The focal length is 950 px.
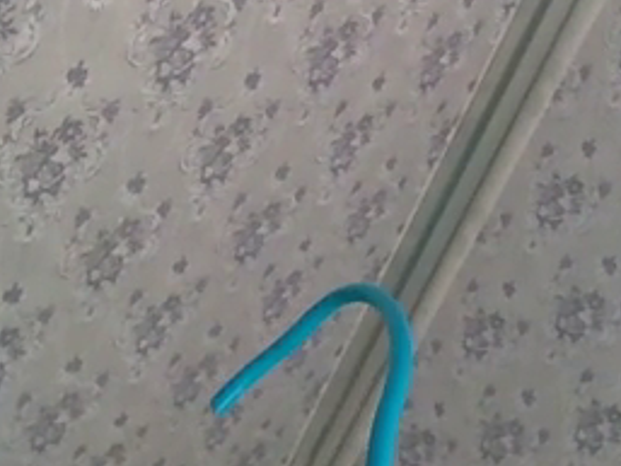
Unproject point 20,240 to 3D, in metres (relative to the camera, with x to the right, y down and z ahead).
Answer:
(-0.147, 0.004, 0.484)

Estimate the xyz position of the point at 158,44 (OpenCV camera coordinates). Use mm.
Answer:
(-75, -93, 469)

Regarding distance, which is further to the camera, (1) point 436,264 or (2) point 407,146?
(1) point 436,264

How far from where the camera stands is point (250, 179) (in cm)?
58.4

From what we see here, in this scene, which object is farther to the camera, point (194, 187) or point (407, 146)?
point (407, 146)

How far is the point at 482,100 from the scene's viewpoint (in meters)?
0.714

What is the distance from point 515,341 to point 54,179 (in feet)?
1.364

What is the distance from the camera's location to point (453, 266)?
77.7 cm

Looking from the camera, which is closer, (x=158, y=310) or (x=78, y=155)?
(x=78, y=155)

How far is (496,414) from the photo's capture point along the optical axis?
76.9 cm

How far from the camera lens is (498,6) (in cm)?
66.4

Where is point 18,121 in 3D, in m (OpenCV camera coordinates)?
(-0.135, -0.051, 0.439)

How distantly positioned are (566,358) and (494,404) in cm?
8.0

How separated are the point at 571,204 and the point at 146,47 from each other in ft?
1.225

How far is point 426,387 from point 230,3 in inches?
17.13

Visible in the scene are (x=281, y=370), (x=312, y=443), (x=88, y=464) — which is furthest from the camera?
(x=312, y=443)

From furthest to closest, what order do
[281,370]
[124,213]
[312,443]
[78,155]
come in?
[312,443]
[281,370]
[124,213]
[78,155]

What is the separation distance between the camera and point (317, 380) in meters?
0.819

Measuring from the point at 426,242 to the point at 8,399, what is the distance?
1.167 ft

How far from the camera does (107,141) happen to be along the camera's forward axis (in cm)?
48.5

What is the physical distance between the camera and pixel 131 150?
0.499m

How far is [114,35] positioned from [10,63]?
0.172 ft

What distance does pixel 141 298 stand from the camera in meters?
0.580
